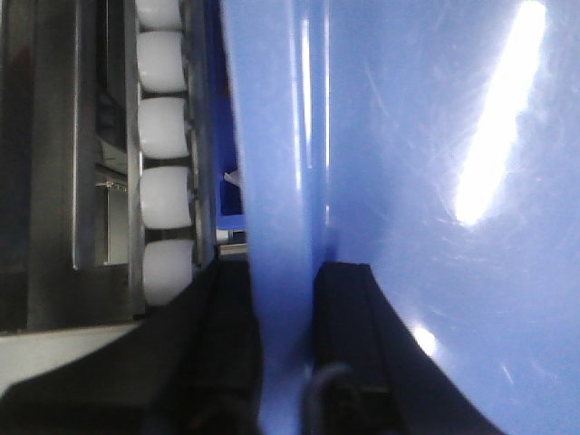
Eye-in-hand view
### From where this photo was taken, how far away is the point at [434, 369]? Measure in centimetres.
7 centimetres

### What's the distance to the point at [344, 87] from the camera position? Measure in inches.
5 inches

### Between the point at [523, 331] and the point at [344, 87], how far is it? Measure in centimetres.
10 centimetres

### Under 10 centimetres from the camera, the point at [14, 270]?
no

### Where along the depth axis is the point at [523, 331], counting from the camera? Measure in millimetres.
146 millimetres

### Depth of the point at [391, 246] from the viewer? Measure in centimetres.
14 centimetres

